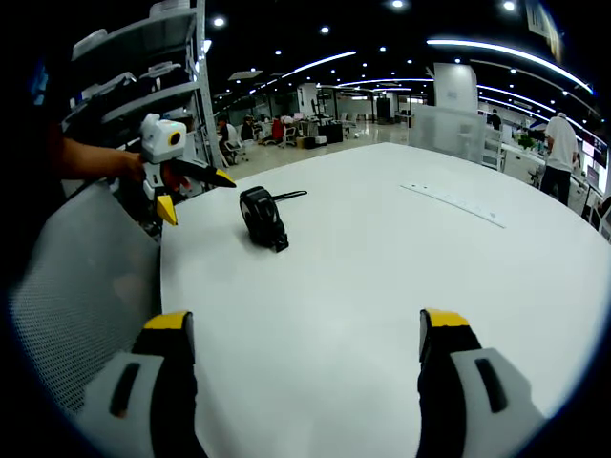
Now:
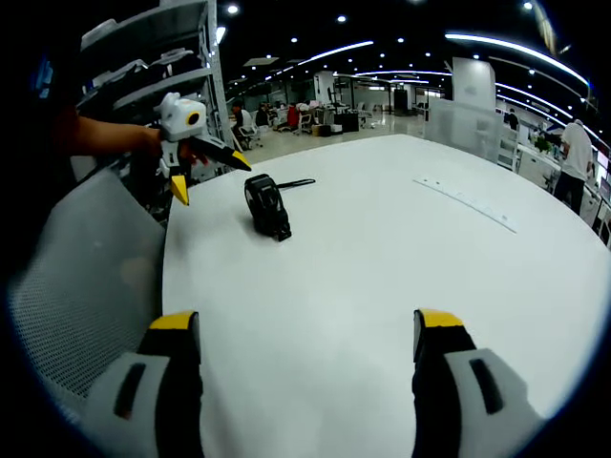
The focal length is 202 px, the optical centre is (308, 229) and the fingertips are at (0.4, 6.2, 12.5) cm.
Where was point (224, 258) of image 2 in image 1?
[222, 270]
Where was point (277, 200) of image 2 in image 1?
[273, 212]
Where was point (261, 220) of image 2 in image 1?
[257, 232]
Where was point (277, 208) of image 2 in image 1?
[273, 219]
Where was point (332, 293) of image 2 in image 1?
[333, 298]
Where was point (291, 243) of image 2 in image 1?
[288, 253]
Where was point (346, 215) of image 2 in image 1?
[340, 223]
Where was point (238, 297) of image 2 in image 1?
[238, 308]
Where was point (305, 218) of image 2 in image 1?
[300, 229]
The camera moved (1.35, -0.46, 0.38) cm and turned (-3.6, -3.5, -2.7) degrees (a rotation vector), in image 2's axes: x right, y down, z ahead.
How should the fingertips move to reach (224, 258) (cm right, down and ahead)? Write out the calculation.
Match in image 1: (222, 270)
Lens distortion: too large to triangulate
Depth ≈ 28.7 cm
Right of the camera ≈ -12.8 cm
Down from the camera ≈ 4.4 cm
Offset = (right, down, depth) - fingertips = (-12.8, 4.4, 28.7) - (0.4, 6.2, 12.5) = (-13.2, -1.8, 16.2) cm
Between the fingers? no
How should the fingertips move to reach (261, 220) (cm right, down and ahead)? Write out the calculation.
Match in image 1: (257, 232)
Lens distortion: small
With the camera's turn undone = (257, 232) rotated by (3.6, 3.5, 2.7) degrees = (270, 217)
Shift in x = 270 - 261 = 9 px, too small to triangulate
Depth ≈ 31.9 cm
Right of the camera ≈ -7.7 cm
Down from the camera ≈ -1.3 cm
Offset = (right, down, depth) - fingertips = (-7.7, -1.3, 31.9) - (0.4, 6.2, 12.5) = (-8.1, -7.5, 19.4) cm
Between the fingers? no
